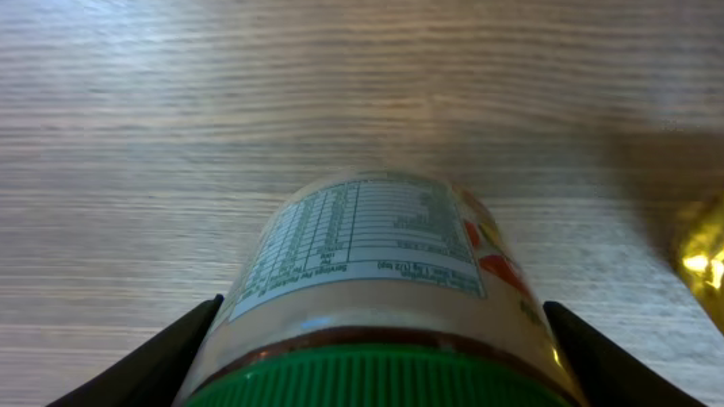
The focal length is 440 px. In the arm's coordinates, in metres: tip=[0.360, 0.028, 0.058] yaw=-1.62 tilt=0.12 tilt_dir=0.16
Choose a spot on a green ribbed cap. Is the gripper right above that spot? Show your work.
Green ribbed cap: at (367, 375)
Spot straight below the gripper: (388, 200)
Gap right in the picture ≈ -0.001 m
Gap up in the picture ≈ 0.022 m, after correcting for the viewing angle (in raw pixels, the point is below the landing spot)
Picture right, in the arm's axes = (cos(yaw), sin(yaw)) = (cos(-1.62), sin(-1.62)) = (-0.049, -0.999)
Picture up, in the arm's axes = (-sin(yaw), cos(yaw)) = (0.999, -0.049)
Move = gap right × picture right + gap up × picture up = -0.001 × (-0.049, -0.999) + 0.022 × (0.999, -0.049) = (0.022, 0.000) m
Goal = tip + move = (0.360, 0.028) + (0.022, 0.000) = (0.382, 0.028) m
Distance to move = √(0.022² + 0.000²) = 0.022 m
Lined up (within 0.02 m)? 0.022 ≥ 0.02, so no
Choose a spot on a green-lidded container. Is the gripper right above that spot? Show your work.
Green-lidded container: at (379, 314)
Spot straight below the gripper: (388, 200)
Gap right in the picture ≈ 0.000 m
Gap up in the picture ≈ 0.024 m, after correcting for the viewing angle (in raw pixels, the point is below the landing spot)
Picture right, in the arm's axes = (cos(yaw), sin(yaw)) = (cos(-1.62), sin(-1.62)) = (-0.049, -0.999)
Picture up, in the arm's axes = (-sin(yaw), cos(yaw)) = (0.999, -0.049)
Move = gap right × picture right + gap up × picture up = 0.000 × (-0.049, -0.999) + 0.024 × (0.999, -0.049) = (0.024, -0.001) m
Goal = tip + move = (0.360, 0.028) + (0.024, -0.001) = (0.384, 0.027) m
Distance to move = √(0.024² + (-0.001)²) = 0.024 m
Lined up (within 0.02 m)? 0.024 ≥ 0.02, so no
